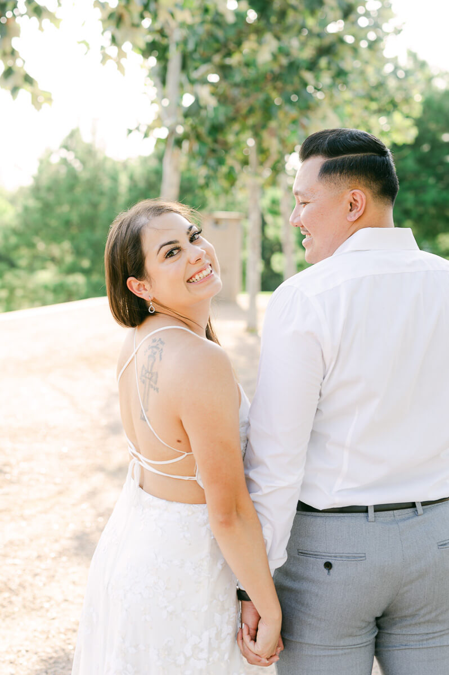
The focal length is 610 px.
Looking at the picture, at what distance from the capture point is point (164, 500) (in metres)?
1.73

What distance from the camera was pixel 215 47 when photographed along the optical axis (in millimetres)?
8477

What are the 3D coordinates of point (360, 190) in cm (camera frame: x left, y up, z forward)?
(-36, 39, 160)

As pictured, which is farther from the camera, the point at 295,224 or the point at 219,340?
the point at 219,340

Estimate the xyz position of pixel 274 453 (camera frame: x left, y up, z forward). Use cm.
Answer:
(-13, -30, 155)

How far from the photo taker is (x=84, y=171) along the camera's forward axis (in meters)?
28.4

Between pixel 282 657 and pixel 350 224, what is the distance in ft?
3.89

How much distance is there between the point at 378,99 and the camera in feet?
44.0

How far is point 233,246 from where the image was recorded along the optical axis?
16688mm

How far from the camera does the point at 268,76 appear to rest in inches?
361

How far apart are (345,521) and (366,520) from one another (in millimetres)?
50

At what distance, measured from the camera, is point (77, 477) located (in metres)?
5.04

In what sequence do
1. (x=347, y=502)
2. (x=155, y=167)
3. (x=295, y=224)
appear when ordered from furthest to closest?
1. (x=155, y=167)
2. (x=295, y=224)
3. (x=347, y=502)

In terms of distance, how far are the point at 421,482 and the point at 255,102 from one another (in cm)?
859

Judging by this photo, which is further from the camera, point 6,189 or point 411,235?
point 6,189

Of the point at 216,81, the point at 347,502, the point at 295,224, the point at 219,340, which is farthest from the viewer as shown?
the point at 216,81

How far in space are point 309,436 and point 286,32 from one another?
856 centimetres

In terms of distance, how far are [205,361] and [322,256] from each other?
46cm

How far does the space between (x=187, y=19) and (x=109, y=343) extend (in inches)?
245

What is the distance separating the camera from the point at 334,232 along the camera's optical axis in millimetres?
1654

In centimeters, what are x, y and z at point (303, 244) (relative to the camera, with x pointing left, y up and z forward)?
(-23, 27, 178)

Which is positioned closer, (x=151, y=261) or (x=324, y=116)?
(x=151, y=261)

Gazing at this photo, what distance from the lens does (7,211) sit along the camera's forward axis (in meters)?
34.1
